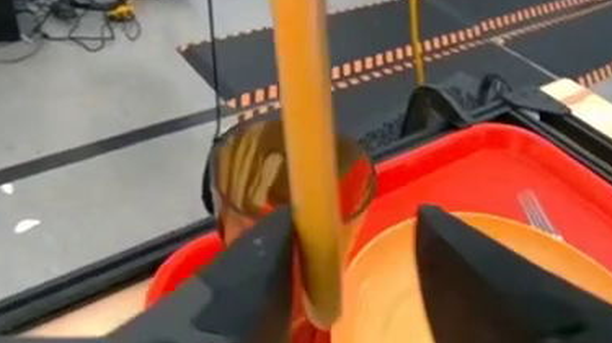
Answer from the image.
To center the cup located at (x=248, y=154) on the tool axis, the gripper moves 4.7cm to the left and 5.6cm down.
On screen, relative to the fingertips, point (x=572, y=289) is lower.
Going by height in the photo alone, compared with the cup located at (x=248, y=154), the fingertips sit lower.
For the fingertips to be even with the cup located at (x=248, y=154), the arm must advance 19.4cm.
